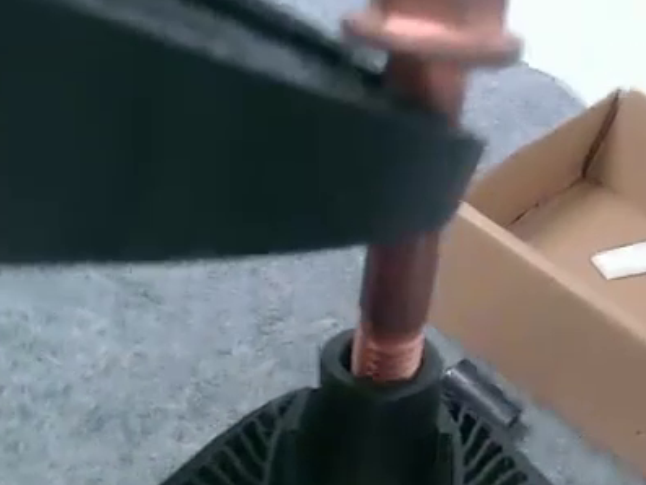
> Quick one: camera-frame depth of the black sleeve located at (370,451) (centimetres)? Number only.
11.4
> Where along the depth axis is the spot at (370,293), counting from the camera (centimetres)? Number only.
10.5
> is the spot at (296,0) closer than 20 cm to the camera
no
